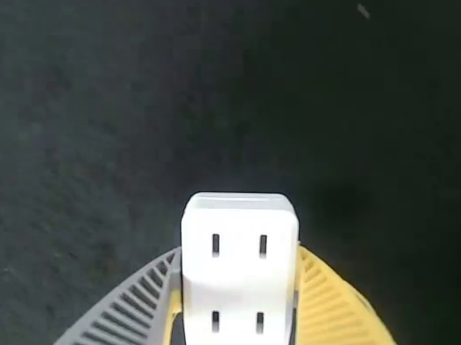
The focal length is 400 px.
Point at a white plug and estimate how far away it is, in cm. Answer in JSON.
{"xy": [240, 237], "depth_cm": 10.9}
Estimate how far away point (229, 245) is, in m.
0.109
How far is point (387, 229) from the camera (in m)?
0.133
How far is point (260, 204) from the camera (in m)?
0.111
